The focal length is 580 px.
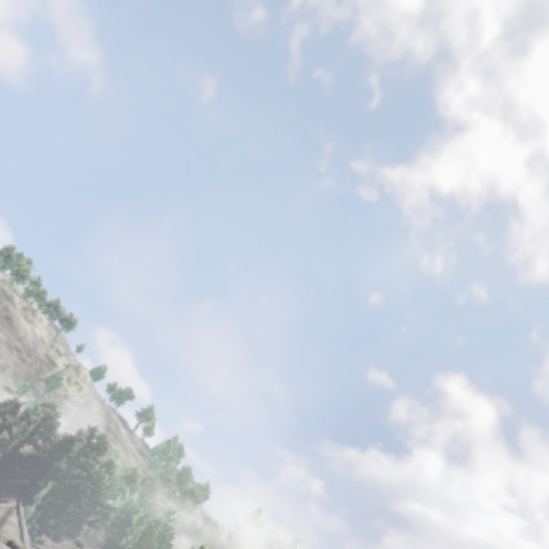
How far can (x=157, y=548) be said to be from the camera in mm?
76010

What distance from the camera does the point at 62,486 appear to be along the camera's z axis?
64.3 metres

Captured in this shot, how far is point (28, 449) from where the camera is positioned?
6259cm

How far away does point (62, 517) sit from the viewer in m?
61.7
